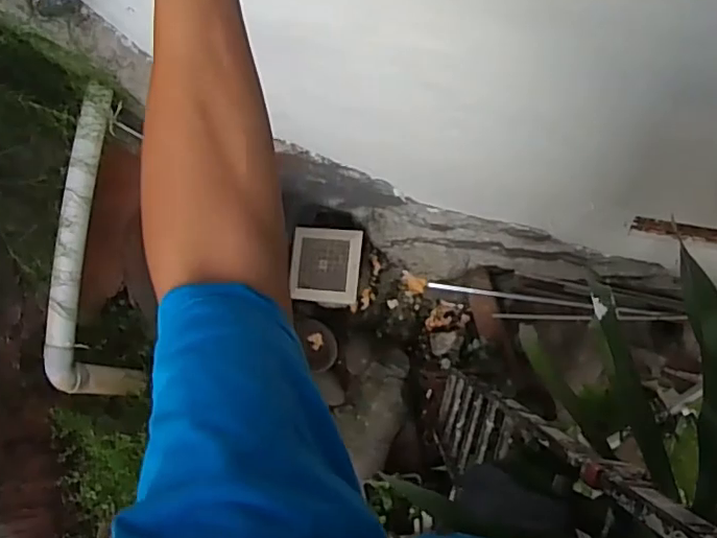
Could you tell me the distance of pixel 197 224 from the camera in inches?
13.91

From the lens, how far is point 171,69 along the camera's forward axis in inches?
13.94

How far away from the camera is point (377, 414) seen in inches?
119.17

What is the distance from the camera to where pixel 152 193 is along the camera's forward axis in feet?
1.175

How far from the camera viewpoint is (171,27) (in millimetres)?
358

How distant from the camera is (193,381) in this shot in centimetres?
28.2

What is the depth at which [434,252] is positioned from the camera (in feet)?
9.080

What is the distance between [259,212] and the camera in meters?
0.373
